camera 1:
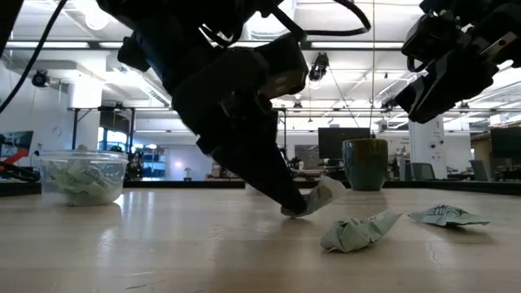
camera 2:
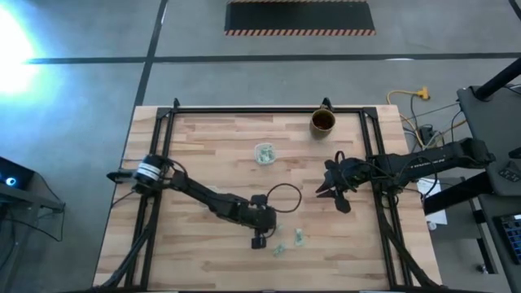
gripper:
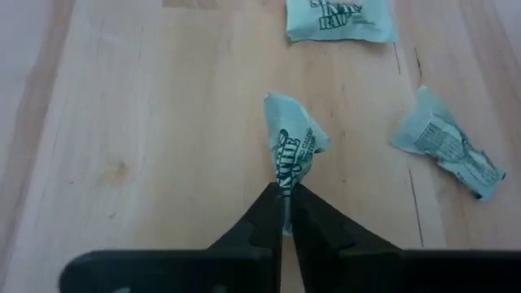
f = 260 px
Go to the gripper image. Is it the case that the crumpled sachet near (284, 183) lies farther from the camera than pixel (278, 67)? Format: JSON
{"answer": false}
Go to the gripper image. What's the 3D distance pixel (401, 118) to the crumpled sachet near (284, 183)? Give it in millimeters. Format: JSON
{"answer_mm": 75}
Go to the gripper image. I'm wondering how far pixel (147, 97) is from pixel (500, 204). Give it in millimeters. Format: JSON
{"answer_mm": 173}
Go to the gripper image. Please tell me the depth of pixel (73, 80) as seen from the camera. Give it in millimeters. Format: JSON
{"answer_mm": 121}
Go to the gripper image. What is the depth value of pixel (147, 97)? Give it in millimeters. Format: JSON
{"answer_mm": 122}
